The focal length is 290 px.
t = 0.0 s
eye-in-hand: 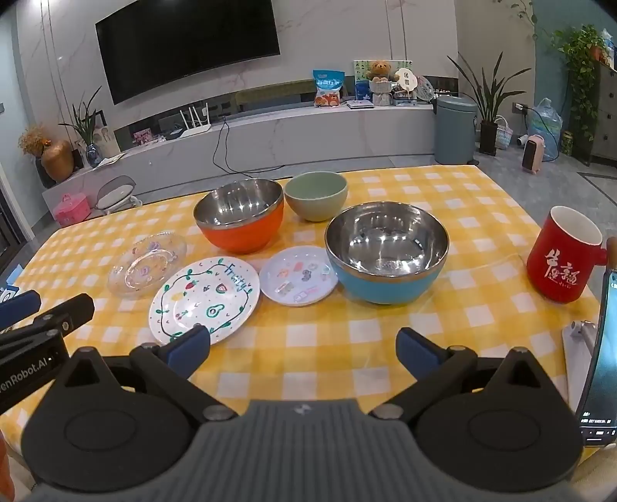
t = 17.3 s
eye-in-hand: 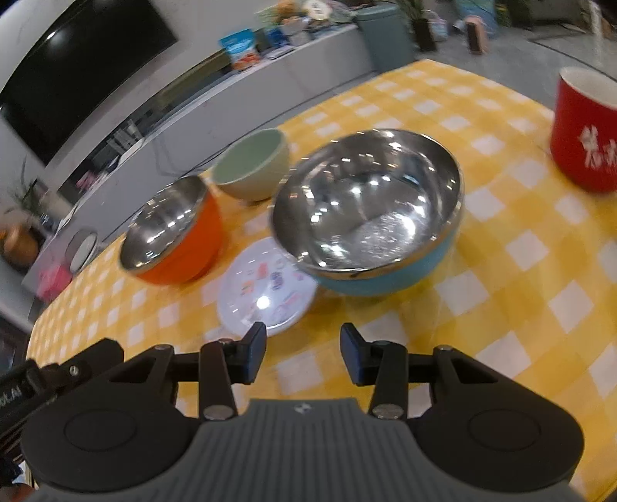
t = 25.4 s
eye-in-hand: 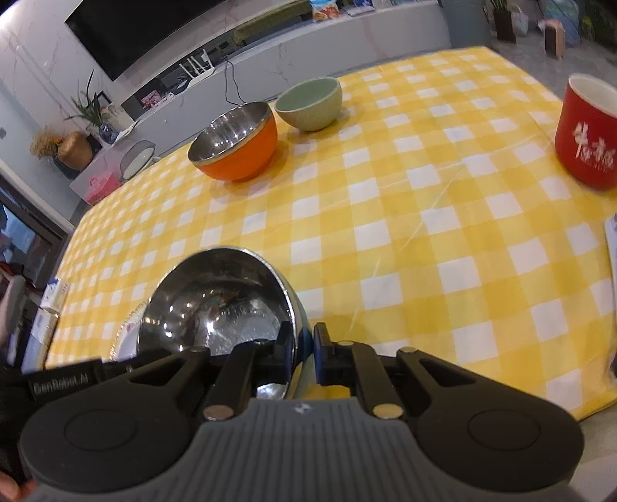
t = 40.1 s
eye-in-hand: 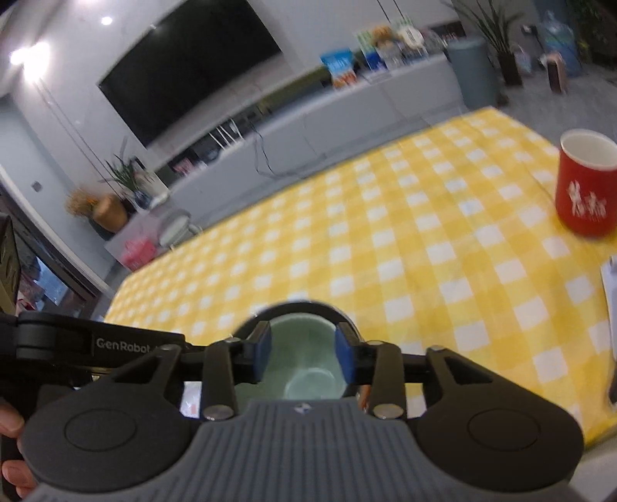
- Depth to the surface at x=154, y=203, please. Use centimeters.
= 194.1
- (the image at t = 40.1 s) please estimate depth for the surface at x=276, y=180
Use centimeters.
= 174.7
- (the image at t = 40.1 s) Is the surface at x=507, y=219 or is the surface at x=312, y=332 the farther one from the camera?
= surface at x=507, y=219
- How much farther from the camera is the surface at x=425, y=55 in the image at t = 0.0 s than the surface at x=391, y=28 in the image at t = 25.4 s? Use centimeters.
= 26.5
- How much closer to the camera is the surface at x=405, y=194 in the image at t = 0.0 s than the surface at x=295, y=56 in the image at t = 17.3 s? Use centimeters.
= 75.0
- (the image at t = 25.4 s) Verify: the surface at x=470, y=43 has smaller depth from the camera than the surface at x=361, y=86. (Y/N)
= N.
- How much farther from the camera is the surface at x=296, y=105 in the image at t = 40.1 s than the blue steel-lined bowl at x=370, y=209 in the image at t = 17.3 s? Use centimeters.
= 146.3
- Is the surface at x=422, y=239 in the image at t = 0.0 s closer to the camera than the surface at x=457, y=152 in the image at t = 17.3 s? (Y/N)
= N.
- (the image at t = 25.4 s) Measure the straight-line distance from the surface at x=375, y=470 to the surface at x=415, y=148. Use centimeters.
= 30.5
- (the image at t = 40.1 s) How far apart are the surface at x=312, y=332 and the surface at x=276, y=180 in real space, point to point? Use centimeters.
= 164.0
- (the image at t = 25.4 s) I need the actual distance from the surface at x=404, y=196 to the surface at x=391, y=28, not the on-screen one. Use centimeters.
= 148.1
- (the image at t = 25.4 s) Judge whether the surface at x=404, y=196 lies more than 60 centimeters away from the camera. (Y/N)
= N.
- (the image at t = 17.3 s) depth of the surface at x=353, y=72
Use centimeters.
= 133.5
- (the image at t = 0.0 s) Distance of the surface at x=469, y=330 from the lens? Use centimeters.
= 24.7
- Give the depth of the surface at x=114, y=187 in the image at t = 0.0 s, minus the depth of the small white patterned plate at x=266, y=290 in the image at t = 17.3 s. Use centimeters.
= 99.7
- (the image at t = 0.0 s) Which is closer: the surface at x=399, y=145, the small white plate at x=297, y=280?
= small white plate at x=297, y=280
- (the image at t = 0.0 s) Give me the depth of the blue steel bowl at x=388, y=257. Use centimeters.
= 29.5
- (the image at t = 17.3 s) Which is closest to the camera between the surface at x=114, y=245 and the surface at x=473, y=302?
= surface at x=473, y=302
